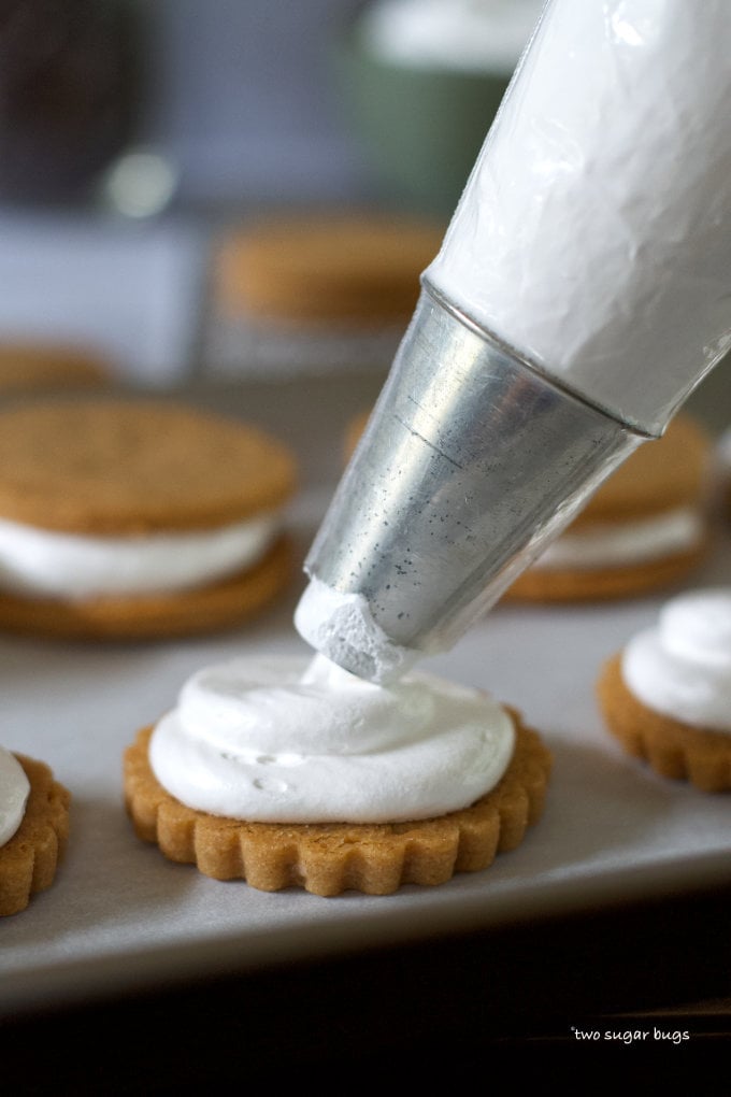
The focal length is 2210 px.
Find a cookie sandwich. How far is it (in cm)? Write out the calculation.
Location: (334, 777)
Edges: (124, 773), (545, 783)
Apparent size = √((545 - 124)² + (783 - 773)²) = 421 px
Real size ≈ 5.5 cm
Depth = focal length · real size / apparent size = 2210 · 5.5 / 421 = 28.9 cm
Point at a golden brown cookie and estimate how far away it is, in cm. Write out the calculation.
Location: (341, 841)
Edges: (137, 835), (535, 822)
Apparent size = √((535 - 137)² + (835 - 822)²) = 398 px
Real size ≈ 5.1 cm
Depth = focal length · real size / apparent size = 2210 · 5.1 / 398 = 28.3 cm
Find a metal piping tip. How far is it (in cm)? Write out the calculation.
Location: (446, 494)
Edges: (338, 661), (531, 366)
Apparent size = √((531 - 338)² + (661 - 366)²) = 353 px
Real size ≈ 4.2 cm
Depth = focal length · real size / apparent size = 2210 · 4.2 / 353 = 26.3 cm
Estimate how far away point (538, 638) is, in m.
0.368
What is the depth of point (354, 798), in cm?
28.5
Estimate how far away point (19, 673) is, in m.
0.344
